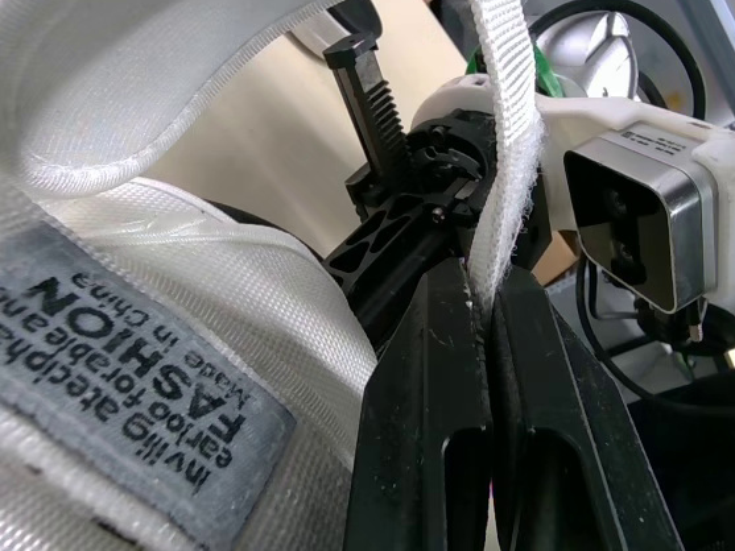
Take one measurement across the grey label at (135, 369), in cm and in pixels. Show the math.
Actual span ≈ 2.3 cm
Edge pixels: (75, 451), (175, 315)
Span in pixels = sqrt((175 - 75)^2 + (451 - 315)^2) = 169 px
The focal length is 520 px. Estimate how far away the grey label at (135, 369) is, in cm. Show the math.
Distance = focal length * actual span / span in pixels = 520 * 2.3 / 169 = 7.1 cm
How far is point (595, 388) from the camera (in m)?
0.065
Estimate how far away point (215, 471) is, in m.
0.068
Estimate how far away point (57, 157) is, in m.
0.089
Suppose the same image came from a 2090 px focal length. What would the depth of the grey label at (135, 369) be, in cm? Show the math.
Distance = focal length * actual span / span in pixels = 2090 * 2.3 / 169 = 28.4 cm
